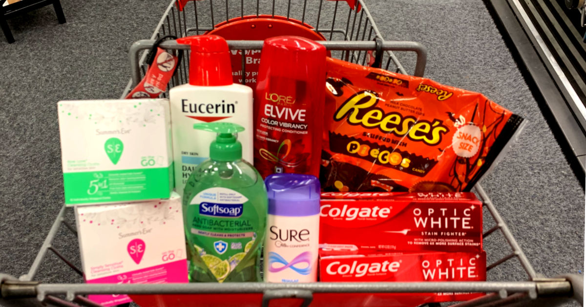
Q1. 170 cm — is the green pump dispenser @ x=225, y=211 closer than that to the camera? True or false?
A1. True.

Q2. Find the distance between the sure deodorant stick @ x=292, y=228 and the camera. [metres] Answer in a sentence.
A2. The sure deodorant stick @ x=292, y=228 has a depth from the camera of 0.801 m.

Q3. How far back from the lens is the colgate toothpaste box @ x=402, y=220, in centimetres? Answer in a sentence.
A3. The estimated depth of the colgate toothpaste box @ x=402, y=220 from the camera is 83.9 cm.

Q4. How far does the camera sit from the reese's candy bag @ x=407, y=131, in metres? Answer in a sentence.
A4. In camera coordinates, the reese's candy bag @ x=407, y=131 has a depth of 0.919 m.

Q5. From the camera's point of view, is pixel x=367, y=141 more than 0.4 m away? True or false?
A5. True.

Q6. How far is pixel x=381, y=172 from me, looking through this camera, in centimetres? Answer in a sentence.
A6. Along the camera's viewing axis, pixel x=381, y=172 is 92.0 cm out.

